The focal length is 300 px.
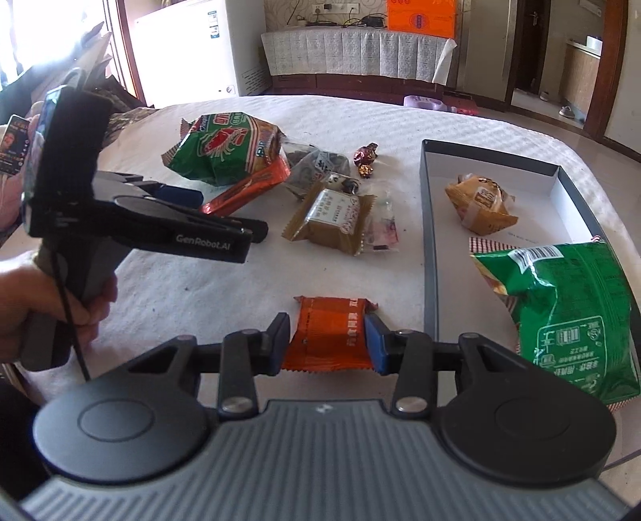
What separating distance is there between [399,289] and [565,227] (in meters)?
0.213

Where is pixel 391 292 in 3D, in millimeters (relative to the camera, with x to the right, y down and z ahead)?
(47, 33, 209)

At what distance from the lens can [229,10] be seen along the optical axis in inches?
52.31

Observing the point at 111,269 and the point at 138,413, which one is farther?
the point at 111,269

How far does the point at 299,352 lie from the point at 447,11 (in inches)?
73.39

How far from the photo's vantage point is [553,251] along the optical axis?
0.134 m

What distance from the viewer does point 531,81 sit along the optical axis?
2394mm

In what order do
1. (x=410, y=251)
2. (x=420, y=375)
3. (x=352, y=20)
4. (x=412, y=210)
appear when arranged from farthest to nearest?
(x=352, y=20) → (x=412, y=210) → (x=410, y=251) → (x=420, y=375)

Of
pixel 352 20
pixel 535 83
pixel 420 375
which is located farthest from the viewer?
pixel 535 83

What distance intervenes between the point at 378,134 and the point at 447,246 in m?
0.227

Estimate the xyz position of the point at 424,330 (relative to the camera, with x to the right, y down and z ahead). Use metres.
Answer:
(0.065, 0.055, 0.185)

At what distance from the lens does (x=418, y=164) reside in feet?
1.091

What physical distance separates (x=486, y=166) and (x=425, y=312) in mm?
196

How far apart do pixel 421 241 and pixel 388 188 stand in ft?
0.261

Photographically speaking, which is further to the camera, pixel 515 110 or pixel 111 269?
pixel 515 110

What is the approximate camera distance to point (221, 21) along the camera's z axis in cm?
136.6

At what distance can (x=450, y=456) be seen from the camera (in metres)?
0.043

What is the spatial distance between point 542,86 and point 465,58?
5.565 feet

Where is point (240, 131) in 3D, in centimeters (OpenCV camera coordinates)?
(-8.6, -11.5, 27.3)

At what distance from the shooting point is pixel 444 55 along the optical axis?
1.373m

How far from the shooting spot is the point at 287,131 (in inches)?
16.23

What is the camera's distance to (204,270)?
232mm

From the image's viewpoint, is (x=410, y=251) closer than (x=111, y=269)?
No
